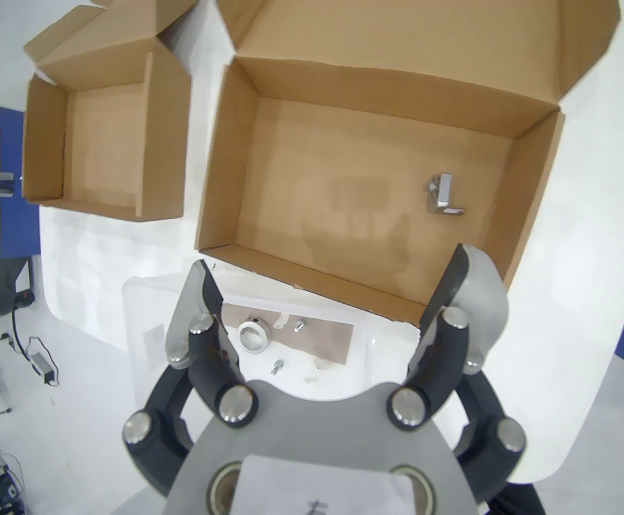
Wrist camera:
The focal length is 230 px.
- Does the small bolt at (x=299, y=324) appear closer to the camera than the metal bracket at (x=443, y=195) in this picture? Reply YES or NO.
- NO
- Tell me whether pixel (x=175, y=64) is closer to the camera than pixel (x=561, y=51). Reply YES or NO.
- NO
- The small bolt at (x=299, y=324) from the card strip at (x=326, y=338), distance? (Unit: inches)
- 1.6 in
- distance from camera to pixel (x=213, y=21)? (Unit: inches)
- 11.9 in
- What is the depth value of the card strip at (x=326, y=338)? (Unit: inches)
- 12.4 in
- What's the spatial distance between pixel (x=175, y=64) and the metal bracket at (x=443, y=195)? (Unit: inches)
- 14.8 in
